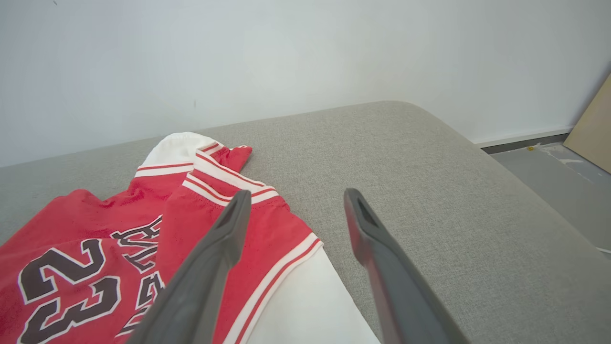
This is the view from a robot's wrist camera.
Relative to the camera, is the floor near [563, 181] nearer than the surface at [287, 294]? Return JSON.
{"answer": false}

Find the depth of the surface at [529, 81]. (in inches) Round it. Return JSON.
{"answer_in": 26}

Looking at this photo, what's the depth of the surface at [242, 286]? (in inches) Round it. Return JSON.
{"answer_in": 8}

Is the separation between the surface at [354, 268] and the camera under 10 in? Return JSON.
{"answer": true}

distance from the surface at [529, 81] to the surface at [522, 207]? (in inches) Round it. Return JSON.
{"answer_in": 26}

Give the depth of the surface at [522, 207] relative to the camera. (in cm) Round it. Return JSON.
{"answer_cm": 25}

